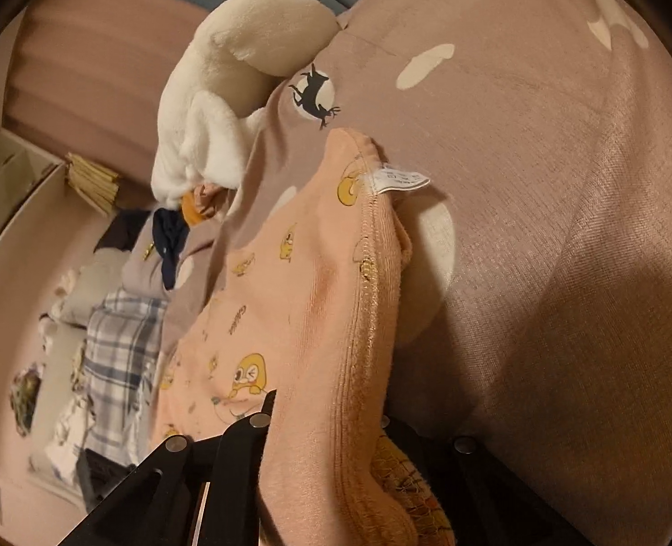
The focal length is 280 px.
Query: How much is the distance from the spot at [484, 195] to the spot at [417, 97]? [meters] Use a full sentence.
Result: The spot at [417, 97] lies at a distance from the spot at [484, 195] of about 0.117 m.
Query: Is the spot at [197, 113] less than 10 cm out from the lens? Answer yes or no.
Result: no
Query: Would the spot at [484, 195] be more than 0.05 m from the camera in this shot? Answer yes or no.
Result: yes
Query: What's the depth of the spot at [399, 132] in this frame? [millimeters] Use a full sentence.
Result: Relative to the camera, the spot at [399, 132] sits at a depth of 154 mm.
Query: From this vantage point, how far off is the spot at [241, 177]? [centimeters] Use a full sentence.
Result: The spot at [241, 177] is at a depth of 35.1 cm.
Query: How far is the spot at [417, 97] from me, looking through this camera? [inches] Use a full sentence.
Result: The spot at [417, 97] is at a depth of 6.2 in.
